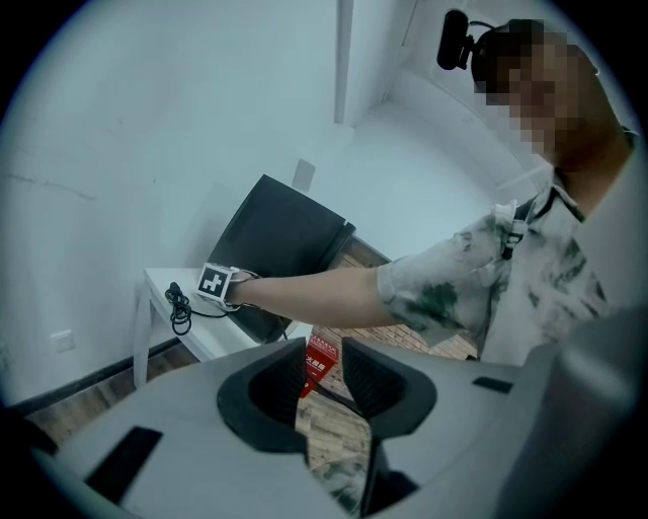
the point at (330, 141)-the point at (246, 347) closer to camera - The point at (246, 347)
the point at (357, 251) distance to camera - 131.7 cm
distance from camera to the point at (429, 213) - 115.8 cm
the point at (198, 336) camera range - 30.6 cm
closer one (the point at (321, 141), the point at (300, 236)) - The point at (300, 236)
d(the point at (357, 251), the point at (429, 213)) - 73.7 cm
